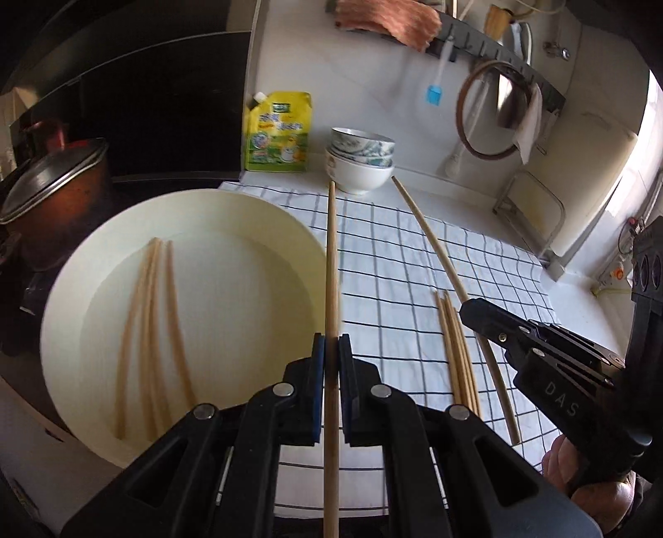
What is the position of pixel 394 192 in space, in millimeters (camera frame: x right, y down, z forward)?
(138, -186, 520)

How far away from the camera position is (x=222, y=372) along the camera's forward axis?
7.40 inches

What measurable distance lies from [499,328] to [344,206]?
0.34 m

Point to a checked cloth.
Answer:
(414,265)

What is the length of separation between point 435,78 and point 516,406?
1.828 ft

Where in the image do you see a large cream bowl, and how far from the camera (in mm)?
[289,219], 253 mm

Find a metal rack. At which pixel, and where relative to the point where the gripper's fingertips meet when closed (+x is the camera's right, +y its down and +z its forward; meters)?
(530, 198), offset (0.495, -0.231, 0.334)

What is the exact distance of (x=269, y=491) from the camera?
4.1cm

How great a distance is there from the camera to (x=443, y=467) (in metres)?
0.06

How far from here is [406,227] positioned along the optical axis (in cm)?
41.3

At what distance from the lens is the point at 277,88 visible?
1.278ft

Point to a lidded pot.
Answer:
(54, 186)

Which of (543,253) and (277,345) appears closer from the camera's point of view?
(277,345)

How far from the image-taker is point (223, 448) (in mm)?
61

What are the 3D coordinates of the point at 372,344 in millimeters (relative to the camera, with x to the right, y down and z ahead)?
(44, 71, 261)

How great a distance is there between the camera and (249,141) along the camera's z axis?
1.442 feet

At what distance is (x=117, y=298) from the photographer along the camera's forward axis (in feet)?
0.66

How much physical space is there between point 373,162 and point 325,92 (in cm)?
18.8

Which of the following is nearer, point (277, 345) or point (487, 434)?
point (487, 434)

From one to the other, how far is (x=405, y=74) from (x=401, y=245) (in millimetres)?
360

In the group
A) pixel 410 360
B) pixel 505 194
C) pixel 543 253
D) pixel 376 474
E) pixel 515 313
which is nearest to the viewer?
pixel 376 474

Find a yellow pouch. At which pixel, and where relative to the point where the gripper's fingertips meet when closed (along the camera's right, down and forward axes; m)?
[279, 132], offset (-0.103, -0.326, 0.312)
